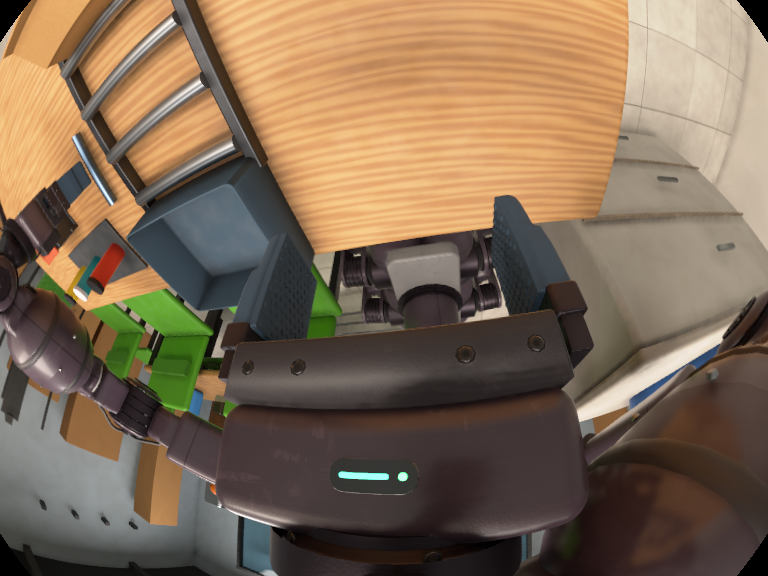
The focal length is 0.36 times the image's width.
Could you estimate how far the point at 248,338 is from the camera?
9.0 centimetres

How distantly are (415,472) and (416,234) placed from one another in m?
0.340

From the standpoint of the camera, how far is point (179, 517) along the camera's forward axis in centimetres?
228.0

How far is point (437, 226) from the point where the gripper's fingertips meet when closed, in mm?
242

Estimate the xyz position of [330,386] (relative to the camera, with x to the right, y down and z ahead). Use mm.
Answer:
(-13, 24, 64)

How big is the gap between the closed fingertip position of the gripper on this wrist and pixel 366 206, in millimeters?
218

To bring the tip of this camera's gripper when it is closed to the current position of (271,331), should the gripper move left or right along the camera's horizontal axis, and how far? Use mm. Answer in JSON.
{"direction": "left", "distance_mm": 49}

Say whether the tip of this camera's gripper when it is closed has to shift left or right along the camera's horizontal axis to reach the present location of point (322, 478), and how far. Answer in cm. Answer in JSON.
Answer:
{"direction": "left", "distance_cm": 1.8}

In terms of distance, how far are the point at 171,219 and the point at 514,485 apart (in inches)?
18.81

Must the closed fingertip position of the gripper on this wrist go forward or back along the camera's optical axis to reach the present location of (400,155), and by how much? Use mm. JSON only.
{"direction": "forward", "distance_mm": 146}

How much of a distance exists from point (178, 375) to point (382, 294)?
1.171m

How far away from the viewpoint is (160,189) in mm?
253

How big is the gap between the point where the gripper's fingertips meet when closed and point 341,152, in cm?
19.7

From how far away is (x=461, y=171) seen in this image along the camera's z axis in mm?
288

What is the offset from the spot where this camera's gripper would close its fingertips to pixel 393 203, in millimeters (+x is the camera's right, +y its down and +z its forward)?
(7, -82, 197)

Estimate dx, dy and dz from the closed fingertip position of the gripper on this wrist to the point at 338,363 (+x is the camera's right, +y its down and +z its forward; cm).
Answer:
(-1.6, 4.1, -6.2)

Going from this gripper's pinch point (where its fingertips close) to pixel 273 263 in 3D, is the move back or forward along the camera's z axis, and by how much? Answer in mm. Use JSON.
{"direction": "back", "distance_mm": 18}

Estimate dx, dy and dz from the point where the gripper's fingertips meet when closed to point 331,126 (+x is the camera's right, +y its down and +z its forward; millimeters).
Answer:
(-59, -146, 118)

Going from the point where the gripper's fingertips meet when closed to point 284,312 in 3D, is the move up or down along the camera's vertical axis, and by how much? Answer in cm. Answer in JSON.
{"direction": "down", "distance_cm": 3.2}

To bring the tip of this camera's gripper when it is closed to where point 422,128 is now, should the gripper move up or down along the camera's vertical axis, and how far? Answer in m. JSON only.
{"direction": "up", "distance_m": 0.143}
